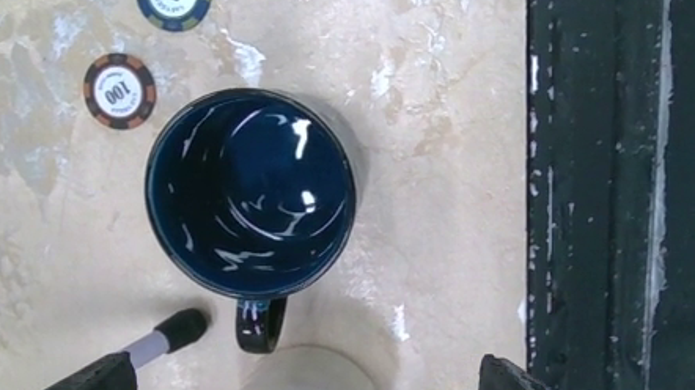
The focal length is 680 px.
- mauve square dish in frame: no
